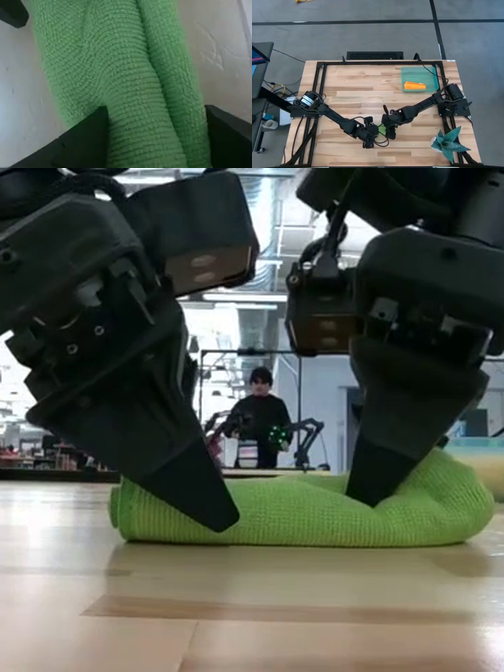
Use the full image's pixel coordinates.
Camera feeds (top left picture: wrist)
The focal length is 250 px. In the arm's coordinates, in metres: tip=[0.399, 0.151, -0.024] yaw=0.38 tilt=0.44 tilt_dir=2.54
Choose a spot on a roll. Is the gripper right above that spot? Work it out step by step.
Roll: at (125, 79)
Going straight down, the gripper lands at: (157, 114)
Error right in the picture ≈ -0.009 m
Error up in the picture ≈ 0.015 m
Picture right, in the arm's axes = (cos(yaw), sin(yaw)) = (cos(0.38), sin(0.38)) = (0.929, 0.371)
Picture up, in the arm's axes = (-sin(yaw), cos(yaw)) = (-0.371, 0.929)
Move = error right * picture right + error up * picture up = -0.009 * (0.929, 0.371) + 0.015 * (-0.371, 0.929) = (-0.014, 0.011) m
Goal = tip + move = (0.399, 0.151) + (-0.014, 0.011) = (0.385, 0.162) m
Length of the move = sqrt((-0.014)^2 + 0.011^2) = 0.018 m
Lined up (within 0.02 m)? 0.018 < 0.02, so yes
